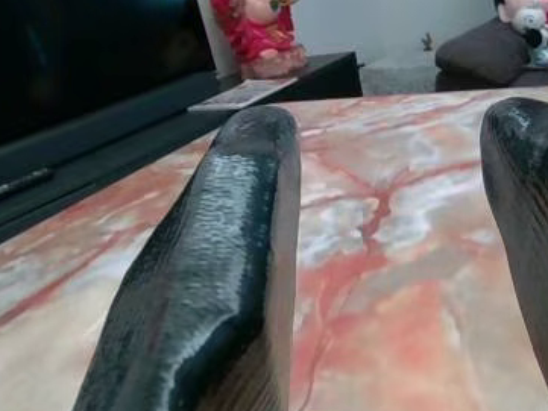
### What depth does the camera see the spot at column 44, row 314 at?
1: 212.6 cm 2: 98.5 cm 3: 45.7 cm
3

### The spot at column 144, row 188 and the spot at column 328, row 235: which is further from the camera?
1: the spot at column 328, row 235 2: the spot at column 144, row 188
2

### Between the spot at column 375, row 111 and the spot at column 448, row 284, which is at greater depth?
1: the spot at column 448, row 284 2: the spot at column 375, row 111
2

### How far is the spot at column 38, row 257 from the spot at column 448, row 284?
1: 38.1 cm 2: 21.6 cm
1

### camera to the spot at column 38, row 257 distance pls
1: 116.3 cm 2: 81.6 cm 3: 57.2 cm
3

